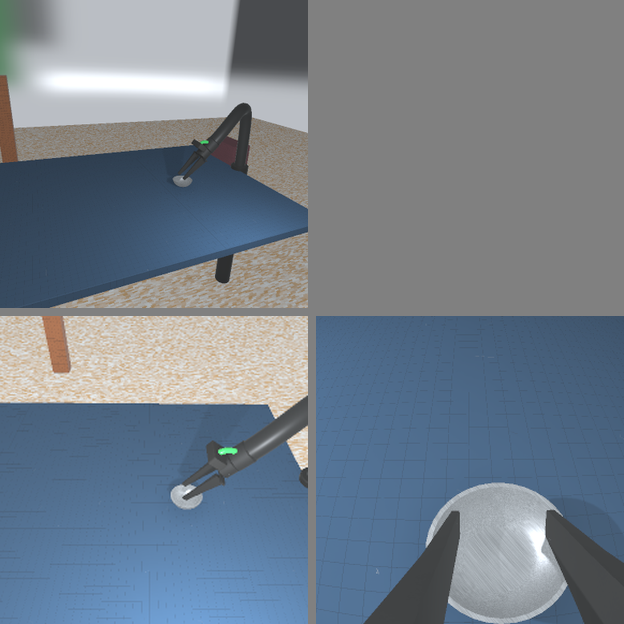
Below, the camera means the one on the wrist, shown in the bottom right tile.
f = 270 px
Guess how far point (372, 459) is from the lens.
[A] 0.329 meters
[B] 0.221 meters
[B] 0.221 meters
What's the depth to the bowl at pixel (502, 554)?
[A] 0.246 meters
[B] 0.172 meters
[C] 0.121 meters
[B] 0.172 meters
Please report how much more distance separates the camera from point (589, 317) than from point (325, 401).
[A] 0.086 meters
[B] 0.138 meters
[B] 0.138 meters
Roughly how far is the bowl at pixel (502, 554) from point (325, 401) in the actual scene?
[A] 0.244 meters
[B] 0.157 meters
[A] 0.244 meters
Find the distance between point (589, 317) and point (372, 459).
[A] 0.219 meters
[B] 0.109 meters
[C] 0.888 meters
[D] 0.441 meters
[D] 0.441 meters
